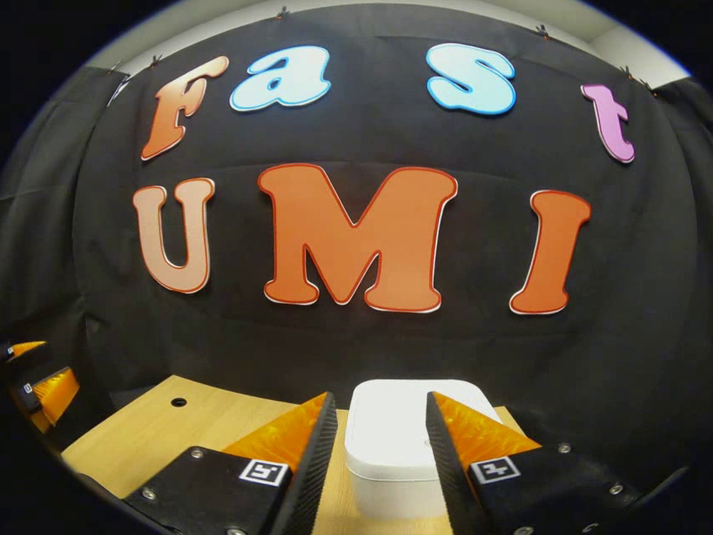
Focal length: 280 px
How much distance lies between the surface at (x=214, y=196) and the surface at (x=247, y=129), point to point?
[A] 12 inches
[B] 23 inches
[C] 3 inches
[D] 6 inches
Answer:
[D]
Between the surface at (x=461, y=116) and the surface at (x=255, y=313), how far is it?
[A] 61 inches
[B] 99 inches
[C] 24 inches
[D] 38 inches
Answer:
[C]
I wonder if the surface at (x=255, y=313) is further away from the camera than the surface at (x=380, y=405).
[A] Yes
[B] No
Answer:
[A]
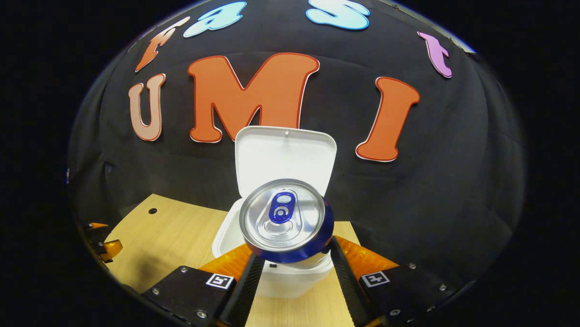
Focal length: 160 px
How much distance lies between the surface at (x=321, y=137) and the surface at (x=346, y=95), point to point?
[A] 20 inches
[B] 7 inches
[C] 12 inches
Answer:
[B]
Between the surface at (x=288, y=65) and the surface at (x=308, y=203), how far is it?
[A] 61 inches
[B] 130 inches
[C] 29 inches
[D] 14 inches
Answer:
[D]
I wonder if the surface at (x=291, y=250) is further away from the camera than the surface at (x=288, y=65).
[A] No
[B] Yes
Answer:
[A]
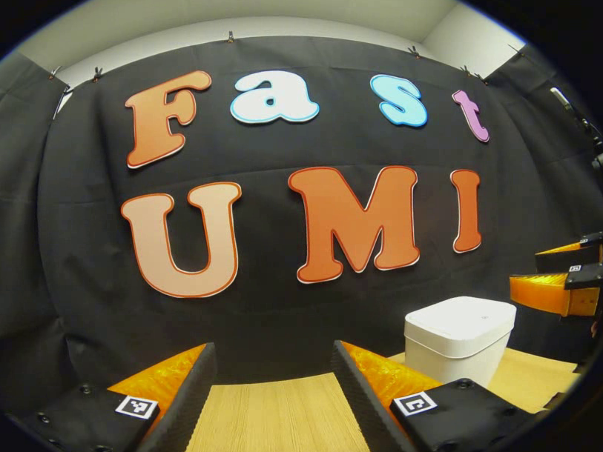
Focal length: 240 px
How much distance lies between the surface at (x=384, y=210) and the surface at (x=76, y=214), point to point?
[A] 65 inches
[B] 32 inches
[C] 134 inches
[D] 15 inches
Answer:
[B]
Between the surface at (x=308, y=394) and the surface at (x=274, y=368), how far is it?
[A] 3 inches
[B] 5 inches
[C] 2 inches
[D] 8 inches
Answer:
[B]
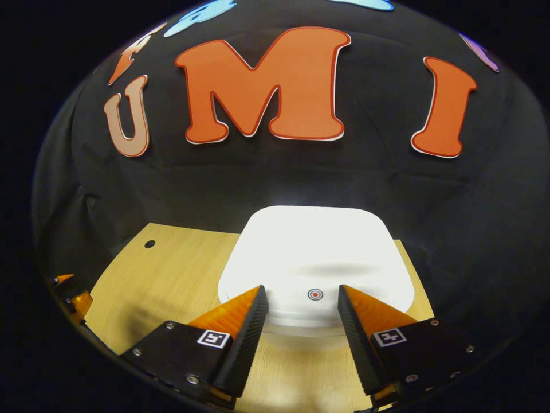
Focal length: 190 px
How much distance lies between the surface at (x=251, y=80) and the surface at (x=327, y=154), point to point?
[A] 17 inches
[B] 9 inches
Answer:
[B]
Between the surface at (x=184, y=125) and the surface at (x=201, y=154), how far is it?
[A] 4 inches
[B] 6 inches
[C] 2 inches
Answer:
[A]
